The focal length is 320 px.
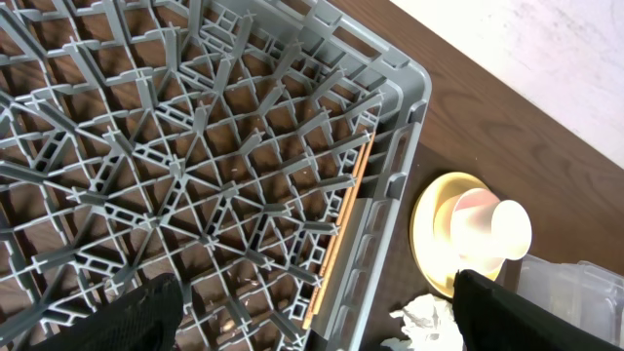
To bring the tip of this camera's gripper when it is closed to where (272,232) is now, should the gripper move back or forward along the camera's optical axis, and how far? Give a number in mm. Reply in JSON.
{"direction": "forward", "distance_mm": 272}

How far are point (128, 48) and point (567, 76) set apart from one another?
65.1cm

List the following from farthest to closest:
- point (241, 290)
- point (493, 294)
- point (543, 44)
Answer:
point (543, 44)
point (241, 290)
point (493, 294)

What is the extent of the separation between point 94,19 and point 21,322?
29.6cm

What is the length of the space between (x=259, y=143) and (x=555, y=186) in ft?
1.904

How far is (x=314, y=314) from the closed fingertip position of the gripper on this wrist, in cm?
29.8

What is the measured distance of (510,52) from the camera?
1.689 feet

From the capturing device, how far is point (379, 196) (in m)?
0.362

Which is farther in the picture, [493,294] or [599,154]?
[599,154]

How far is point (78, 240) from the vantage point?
29.5 cm

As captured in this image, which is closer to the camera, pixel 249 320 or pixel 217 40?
pixel 249 320

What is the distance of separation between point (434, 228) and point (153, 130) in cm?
38.7

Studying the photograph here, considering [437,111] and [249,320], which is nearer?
[249,320]

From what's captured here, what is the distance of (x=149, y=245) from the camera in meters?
0.320

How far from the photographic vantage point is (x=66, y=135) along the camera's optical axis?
29.8 centimetres

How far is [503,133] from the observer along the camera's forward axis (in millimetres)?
566

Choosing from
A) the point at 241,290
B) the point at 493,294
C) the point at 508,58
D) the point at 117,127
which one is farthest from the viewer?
the point at 508,58

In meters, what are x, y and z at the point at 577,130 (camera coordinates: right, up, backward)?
(0.539, 0.095, -0.642)

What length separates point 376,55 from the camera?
1.239ft

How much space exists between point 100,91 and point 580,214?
82.3cm

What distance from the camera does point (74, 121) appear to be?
0.310 metres

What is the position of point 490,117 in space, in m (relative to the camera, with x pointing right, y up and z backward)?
(0.313, 0.104, -0.558)

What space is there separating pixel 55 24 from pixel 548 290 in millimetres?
702

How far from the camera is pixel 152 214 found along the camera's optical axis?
321 mm

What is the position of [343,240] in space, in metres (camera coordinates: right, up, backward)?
(0.035, -0.077, -0.382)

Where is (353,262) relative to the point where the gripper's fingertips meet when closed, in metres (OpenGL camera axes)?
(0.044, -0.062, -0.255)

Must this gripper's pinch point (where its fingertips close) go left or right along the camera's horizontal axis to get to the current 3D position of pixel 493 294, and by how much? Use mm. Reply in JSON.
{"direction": "right", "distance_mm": 44}
